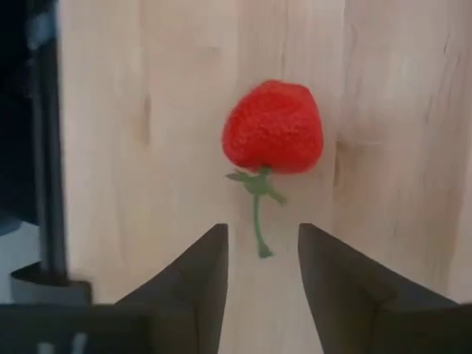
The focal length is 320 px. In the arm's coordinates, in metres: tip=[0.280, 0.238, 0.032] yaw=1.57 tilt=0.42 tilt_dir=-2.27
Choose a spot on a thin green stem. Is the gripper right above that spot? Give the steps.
Thin green stem: at (257, 213)
Spot straight below the gripper: (290, 211)
Error right in the picture ≈ -0.017 m
Error up in the picture ≈ -0.003 m
Picture right, in the arm's axes = (cos(yaw), sin(yaw)) = (cos(1.57), sin(1.57)) = (0.001, 1.000)
Picture up, in the arm's axes = (-sin(yaw), cos(yaw)) = (-1.000, 0.001)
Move = error right × picture right + error up × picture up = -0.017 × (0.001, 1.000) + (-0.003) × (-1.000, 0.001) = (0.003, -0.017) m
New position = tip + move = (0.280, 0.238) + (0.003, -0.017) = (0.283, 0.221) m
Distance to move = √(0.003² + (-0.017)²) = 0.017 m
Lined up (within 0.02 m)? 0.017 < 0.02, so yes
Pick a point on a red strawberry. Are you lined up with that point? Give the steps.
Red strawberry: at (273, 128)
Spot straight below the gripper: (290, 211)
Error right in the picture ≈ -0.002 m
Error up in the picture ≈ 0.036 m
Picture right, in the arm's axes = (cos(yaw), sin(yaw)) = (cos(1.57), sin(1.57)) = (0.001, 1.000)
Picture up, in the arm's axes = (-sin(yaw), cos(yaw)) = (-1.000, 0.001)
Move = error right × picture right + error up × picture up = -0.002 × (0.001, 1.000) + 0.036 × (-1.000, 0.001) = (-0.036, -0.002) m
New position = tip + move = (0.280, 0.238) + (-0.036, -0.002) = (0.244, 0.236) m
Distance to move = √((-0.036)² + (-0.002)²) = 0.036 m
Lined up (within 0.02 m)? 0.036 ≥ 0.02, so no
